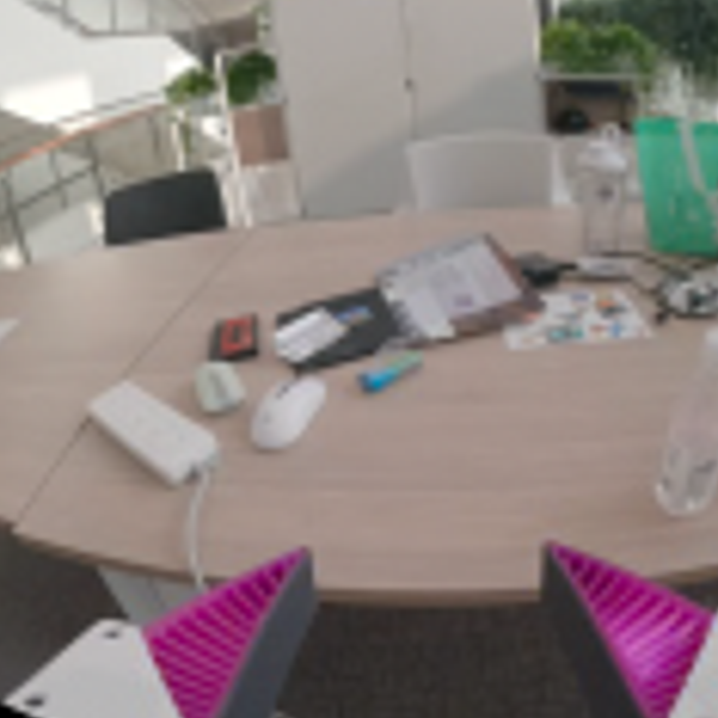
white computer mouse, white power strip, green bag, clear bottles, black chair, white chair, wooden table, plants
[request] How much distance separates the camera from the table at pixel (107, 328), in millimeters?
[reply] 980 mm.
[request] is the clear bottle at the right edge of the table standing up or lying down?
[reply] it's standing upright.
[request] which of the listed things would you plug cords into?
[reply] strip
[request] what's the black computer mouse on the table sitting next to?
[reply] the mouse is white, not black
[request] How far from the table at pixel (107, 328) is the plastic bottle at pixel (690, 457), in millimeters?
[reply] 990 mm.
